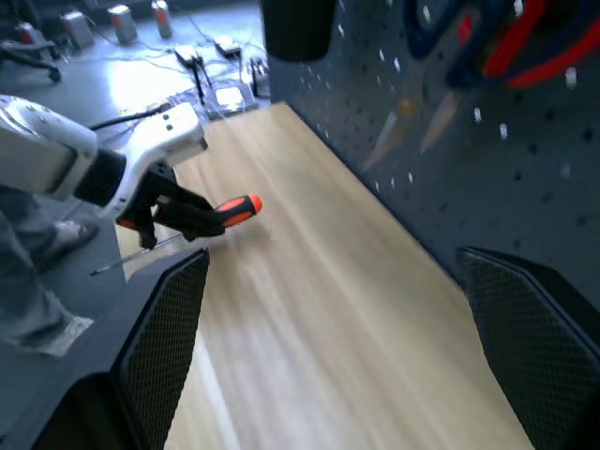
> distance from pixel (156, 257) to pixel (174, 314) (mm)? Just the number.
349
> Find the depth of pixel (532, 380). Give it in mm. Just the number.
73
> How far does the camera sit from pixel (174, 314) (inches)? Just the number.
3.1
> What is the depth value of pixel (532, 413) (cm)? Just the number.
7.3
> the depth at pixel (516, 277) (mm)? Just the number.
78
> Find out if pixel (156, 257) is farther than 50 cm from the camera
No.
